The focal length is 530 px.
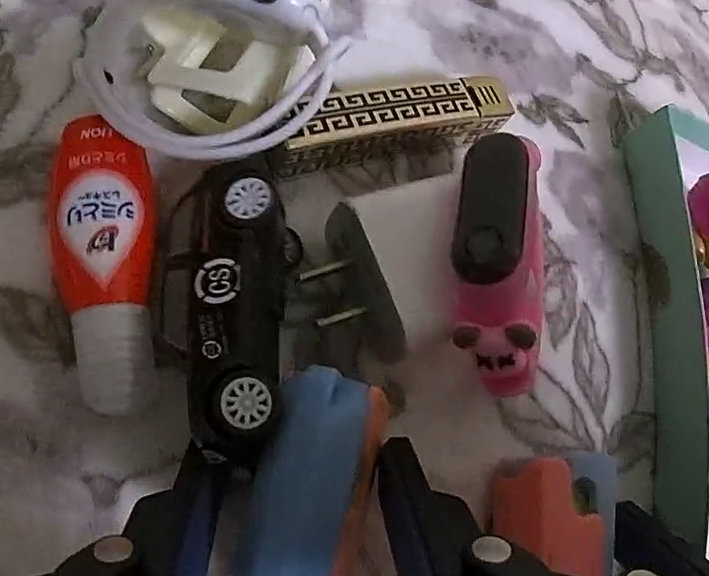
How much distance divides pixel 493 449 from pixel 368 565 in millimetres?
49

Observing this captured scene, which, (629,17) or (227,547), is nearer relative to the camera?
(227,547)

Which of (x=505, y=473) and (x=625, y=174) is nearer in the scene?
(x=505, y=473)

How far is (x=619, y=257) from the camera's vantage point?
0.181 metres

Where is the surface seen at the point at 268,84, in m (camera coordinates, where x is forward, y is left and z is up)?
(0.122, 0.020, 0.051)

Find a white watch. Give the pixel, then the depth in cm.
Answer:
(211, 48), 12.5 cm

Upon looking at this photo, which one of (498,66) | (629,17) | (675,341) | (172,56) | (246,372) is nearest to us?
(246,372)

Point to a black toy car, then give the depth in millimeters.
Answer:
(226,295), 103 millimeters

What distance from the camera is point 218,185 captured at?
0.367 ft

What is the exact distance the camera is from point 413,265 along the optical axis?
122 millimetres

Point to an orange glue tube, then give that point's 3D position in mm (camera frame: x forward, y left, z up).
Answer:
(100, 237), at (110, 58, 12)

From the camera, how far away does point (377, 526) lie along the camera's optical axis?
0.128 metres

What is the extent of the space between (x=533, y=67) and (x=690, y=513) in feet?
0.582

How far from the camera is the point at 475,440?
143mm

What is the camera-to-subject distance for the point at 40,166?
0.128 metres

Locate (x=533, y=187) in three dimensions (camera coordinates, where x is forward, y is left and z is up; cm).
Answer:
(12.4, -4.5, 2.5)

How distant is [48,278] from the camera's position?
120 mm

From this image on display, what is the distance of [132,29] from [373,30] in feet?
0.330

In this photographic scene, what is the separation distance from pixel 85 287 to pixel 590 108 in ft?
0.669

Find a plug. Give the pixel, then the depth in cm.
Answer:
(352,288), 13.7 cm

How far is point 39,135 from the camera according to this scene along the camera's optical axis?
0.130 metres
